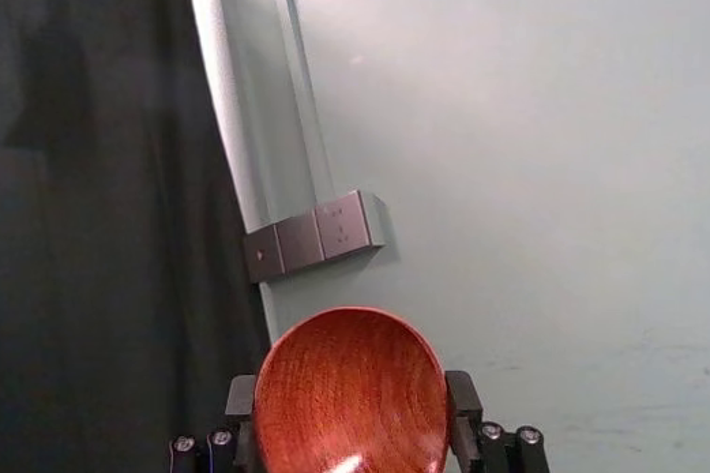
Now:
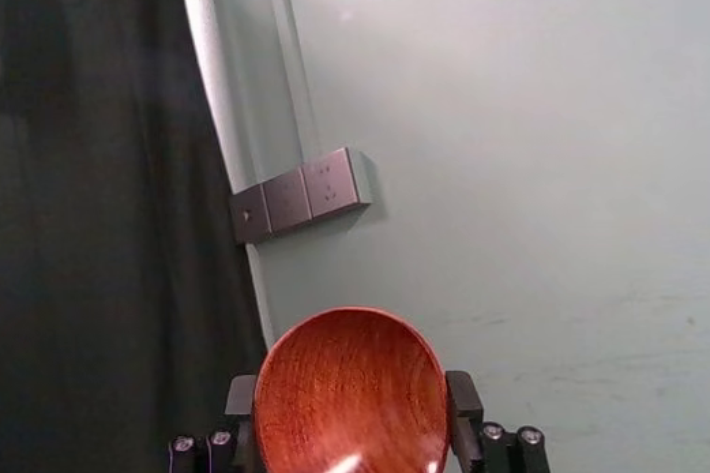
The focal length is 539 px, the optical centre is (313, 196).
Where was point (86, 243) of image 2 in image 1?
[101, 283]
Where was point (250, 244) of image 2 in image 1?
[263, 284]
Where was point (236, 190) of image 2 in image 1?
[250, 230]
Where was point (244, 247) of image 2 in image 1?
[258, 286]
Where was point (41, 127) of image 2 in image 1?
[59, 169]
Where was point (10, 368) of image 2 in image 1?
[24, 410]
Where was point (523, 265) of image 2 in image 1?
[536, 311]
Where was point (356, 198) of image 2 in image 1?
[368, 240]
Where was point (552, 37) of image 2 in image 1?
[562, 86]
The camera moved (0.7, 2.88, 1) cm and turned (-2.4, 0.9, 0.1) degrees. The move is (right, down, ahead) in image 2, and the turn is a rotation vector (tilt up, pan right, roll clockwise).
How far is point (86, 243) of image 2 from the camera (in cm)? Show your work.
Same point in image 1: (101, 283)
Lens distortion: small
With the camera's turn undone = (101, 283) rotated by (2.4, -0.9, -0.1) degrees = (93, 261)
Disparity in y = 261 − 243 = 18 px
Pixels from centre = 261 − 196 = 65 px
Depth = (focal length × move down − pixels from centre × move ahead) / disparity = (539 × 2.88 − 65 × 1) / 18 = (1552.32 − 65) / 18 = 1487.32 / 18 = 82.6 cm
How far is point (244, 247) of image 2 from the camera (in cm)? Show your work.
Same point in image 1: (258, 286)
Lens distortion: small
With the camera's turn undone = (258, 286) rotated by (2.4, -0.9, -0.1) degrees = (250, 263)
Disparity in y = 263 − 247 = 16 px
Pixels from centre = 263 − 196 = 67 px
Depth = (focal length × move down − pixels from centre × move ahead) / disparity = (539 × 2.88 − 67 × 1) / 16 = (1552.32 − 67) / 16 = 1485.32 / 16 = 92.8 cm
